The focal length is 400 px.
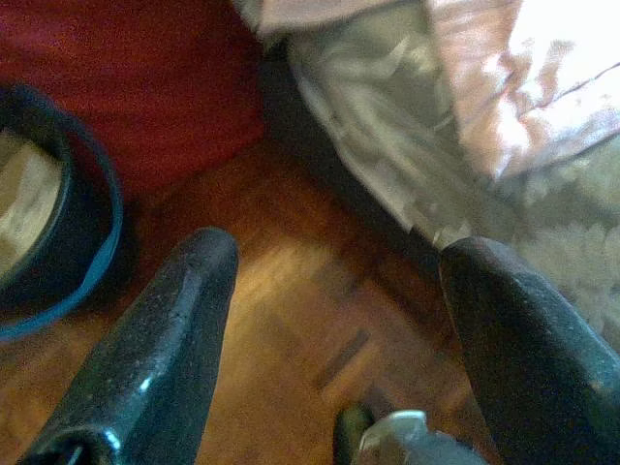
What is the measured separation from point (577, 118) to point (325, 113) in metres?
0.35

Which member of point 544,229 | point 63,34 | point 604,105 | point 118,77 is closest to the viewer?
point 604,105

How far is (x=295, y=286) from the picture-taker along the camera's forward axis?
26.87 inches

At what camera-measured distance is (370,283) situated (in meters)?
0.68

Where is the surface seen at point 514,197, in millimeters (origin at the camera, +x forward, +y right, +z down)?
(396, 207, -36)

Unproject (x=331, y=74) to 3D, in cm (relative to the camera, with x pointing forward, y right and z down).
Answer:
(48.5, 2.6, -19.6)

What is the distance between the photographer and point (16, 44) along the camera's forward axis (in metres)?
0.45

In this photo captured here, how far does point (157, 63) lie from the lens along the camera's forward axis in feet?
1.75

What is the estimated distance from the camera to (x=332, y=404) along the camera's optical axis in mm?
632

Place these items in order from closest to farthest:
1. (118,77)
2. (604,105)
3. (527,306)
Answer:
(527,306), (604,105), (118,77)

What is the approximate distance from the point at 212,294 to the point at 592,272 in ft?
1.39

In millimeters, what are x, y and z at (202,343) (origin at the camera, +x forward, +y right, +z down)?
(71, -19, 20)

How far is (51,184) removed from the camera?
571 millimetres

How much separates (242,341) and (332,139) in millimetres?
374

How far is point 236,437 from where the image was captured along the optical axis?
626 mm

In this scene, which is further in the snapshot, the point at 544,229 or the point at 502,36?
the point at 544,229

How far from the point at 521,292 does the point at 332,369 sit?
0.61 m

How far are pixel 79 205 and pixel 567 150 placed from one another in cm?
49.0

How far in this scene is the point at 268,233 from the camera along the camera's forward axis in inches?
27.95

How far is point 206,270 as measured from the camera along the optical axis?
0.255ft

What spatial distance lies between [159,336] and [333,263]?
0.64 metres

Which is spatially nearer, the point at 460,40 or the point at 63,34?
the point at 460,40

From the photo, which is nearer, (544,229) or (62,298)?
(544,229)
